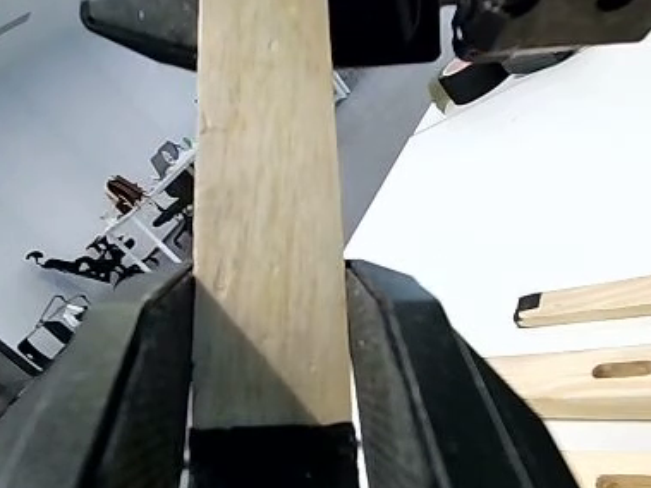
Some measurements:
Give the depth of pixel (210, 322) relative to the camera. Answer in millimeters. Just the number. 94
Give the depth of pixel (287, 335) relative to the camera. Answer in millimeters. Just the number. 93
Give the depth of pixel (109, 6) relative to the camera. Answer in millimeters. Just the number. 157
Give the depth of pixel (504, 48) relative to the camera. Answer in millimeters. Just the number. 110
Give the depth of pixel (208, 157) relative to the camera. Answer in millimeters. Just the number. 106
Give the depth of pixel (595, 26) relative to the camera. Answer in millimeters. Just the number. 100
